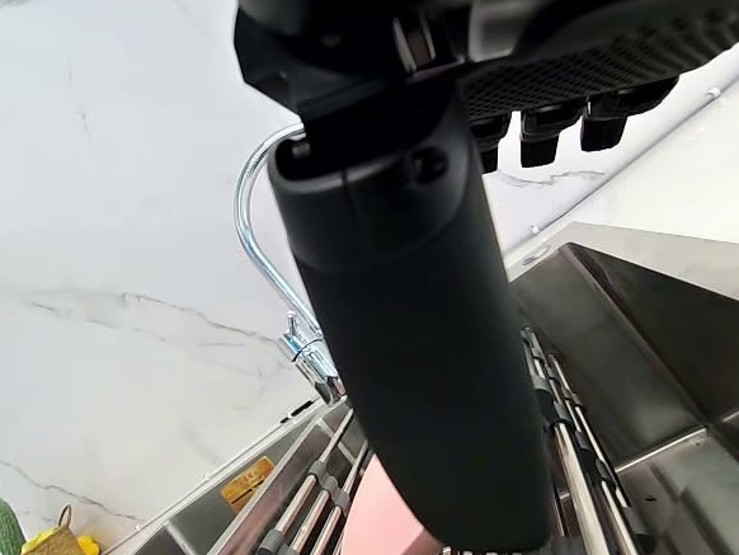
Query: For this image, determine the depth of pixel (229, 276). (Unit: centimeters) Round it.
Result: About 54 centimeters from the camera.
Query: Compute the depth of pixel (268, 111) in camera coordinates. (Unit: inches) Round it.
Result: The camera is 20 inches from pixel (268, 111).
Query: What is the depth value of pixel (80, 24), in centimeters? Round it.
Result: 49 centimeters from the camera.
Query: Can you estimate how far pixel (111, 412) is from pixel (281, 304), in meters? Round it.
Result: ~0.30 meters
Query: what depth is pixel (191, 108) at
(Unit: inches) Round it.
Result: Roughly 20 inches.
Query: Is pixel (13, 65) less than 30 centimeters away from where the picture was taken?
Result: No.
